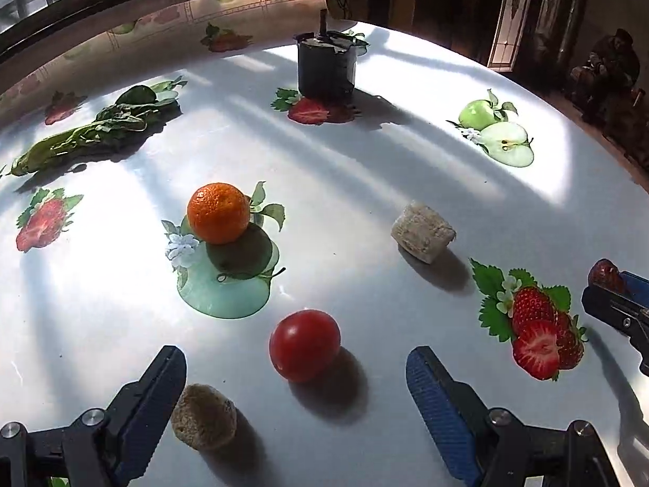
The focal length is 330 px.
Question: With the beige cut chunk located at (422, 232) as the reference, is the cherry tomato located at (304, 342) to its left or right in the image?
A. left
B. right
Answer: A. left

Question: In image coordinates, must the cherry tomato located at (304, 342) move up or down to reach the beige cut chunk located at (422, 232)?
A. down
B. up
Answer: B. up

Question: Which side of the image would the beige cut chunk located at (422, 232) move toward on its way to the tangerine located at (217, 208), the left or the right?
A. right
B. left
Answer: B. left

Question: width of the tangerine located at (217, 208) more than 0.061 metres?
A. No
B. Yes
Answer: A. No

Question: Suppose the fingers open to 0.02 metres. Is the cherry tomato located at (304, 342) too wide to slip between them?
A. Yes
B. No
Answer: A. Yes

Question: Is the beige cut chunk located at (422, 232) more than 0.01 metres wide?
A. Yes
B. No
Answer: A. Yes

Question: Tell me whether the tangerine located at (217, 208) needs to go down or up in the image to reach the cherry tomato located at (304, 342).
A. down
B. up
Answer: A. down

